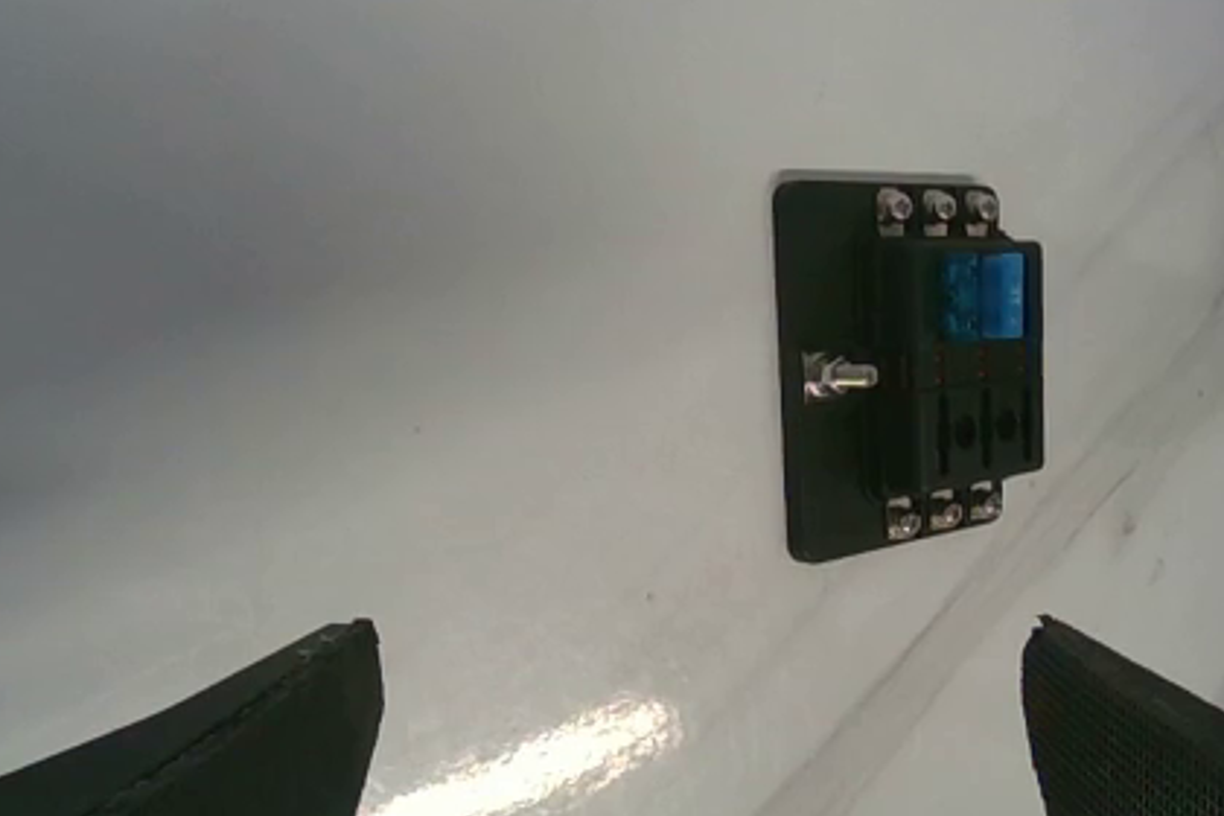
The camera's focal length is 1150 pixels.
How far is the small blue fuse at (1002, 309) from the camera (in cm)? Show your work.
Physical span ≈ 1.9 cm
Edge pixels: (1002, 255), (1002, 339)
Span in the image = 339 - 255 = 84 px
Depth = focal length × physical span / span in the image = 1150 × 1.9 / 84 = 26.0 cm
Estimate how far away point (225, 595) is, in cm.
18.8
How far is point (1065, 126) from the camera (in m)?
0.308
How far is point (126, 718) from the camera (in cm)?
18.1
